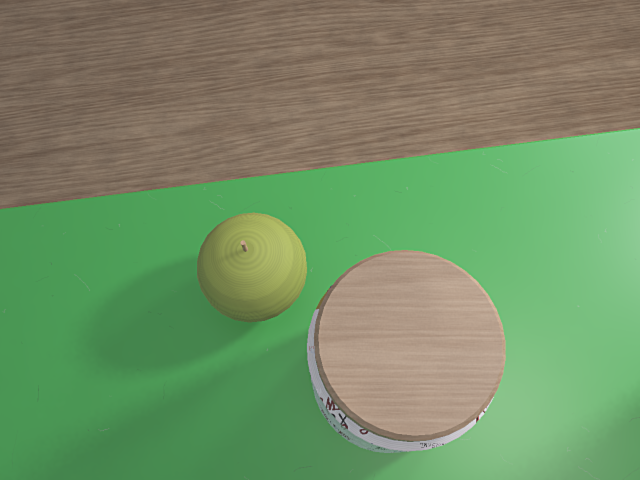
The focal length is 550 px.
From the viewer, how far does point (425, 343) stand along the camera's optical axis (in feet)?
0.742

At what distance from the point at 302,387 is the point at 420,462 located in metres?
0.078

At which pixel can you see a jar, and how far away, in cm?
(405, 352), 22.5 cm

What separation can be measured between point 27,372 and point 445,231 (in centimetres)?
27.3

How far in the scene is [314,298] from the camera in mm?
344

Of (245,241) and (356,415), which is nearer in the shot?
(356,415)

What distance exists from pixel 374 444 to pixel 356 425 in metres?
0.011

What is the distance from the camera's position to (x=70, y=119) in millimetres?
1474

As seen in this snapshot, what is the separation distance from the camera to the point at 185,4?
63.71 inches

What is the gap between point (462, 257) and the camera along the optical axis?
1.157 feet

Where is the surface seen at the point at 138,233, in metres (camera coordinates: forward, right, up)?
(0.362, -0.120, 0.004)

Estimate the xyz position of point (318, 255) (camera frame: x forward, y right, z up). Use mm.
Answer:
(354, -1, -10)

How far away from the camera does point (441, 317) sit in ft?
0.755

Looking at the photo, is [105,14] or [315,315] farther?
[105,14]

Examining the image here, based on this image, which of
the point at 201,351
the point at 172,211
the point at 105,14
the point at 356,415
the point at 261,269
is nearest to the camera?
the point at 356,415

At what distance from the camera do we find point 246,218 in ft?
1.007

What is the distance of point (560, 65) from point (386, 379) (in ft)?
5.074

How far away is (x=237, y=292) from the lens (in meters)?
0.292
